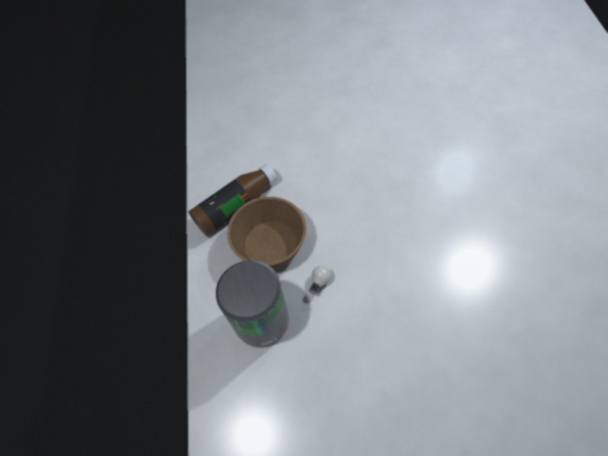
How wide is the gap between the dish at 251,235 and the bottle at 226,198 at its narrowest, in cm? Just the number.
1.5
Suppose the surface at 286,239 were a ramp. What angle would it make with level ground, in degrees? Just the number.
0
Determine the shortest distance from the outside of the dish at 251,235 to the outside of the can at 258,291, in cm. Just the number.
2.1
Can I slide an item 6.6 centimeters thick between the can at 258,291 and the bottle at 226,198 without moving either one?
yes
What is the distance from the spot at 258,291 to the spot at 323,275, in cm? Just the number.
12.3
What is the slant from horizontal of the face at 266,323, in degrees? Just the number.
90
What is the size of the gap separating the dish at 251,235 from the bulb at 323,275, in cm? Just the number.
3.1
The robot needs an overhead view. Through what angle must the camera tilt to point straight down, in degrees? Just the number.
30
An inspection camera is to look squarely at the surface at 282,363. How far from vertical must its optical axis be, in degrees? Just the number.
0
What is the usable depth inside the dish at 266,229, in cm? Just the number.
4.1
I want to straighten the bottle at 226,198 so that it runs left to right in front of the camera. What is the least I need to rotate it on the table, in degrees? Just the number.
40
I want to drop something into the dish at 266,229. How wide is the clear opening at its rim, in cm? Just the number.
10.0
